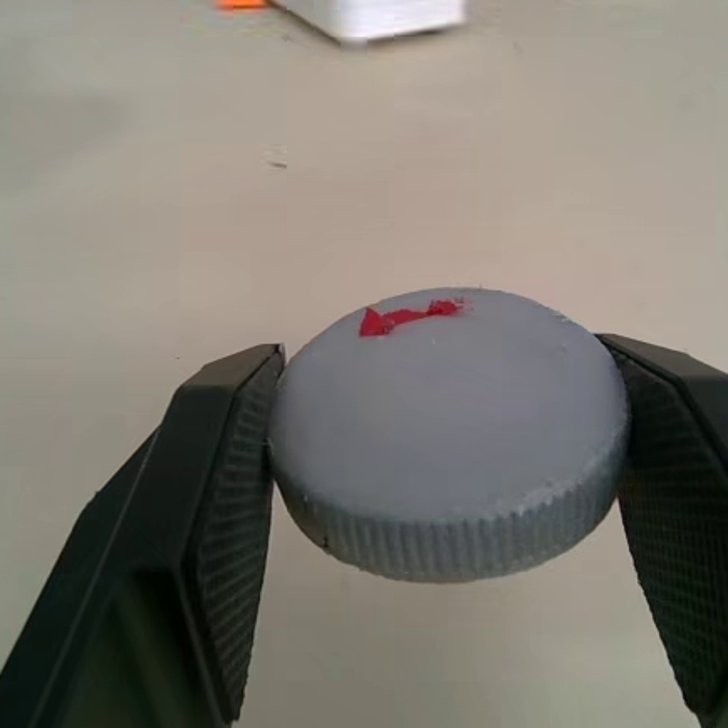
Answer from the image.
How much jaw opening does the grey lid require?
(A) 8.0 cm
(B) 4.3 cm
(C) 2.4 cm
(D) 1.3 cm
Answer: B
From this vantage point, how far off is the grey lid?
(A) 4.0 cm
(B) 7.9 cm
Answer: B
